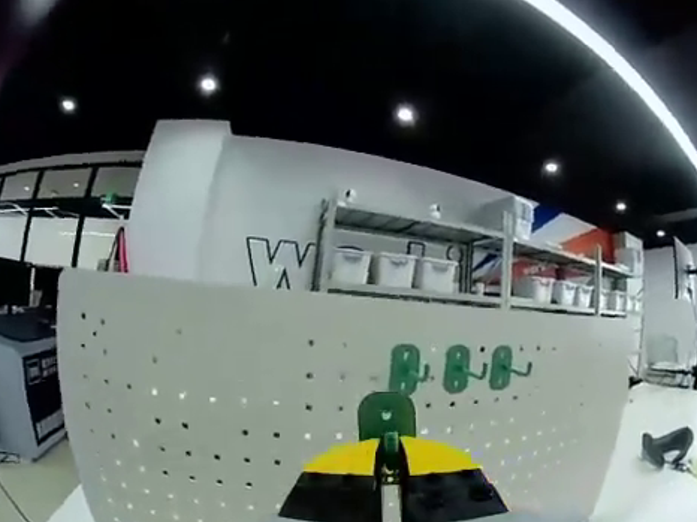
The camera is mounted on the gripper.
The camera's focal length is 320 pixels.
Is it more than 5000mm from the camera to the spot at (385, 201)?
no
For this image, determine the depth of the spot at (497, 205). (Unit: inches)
112.3in
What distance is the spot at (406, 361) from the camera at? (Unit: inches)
9.8in
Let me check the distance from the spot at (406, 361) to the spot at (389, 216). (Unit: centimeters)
216.7cm
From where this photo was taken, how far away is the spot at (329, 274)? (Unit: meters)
2.145m
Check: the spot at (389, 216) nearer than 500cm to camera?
yes
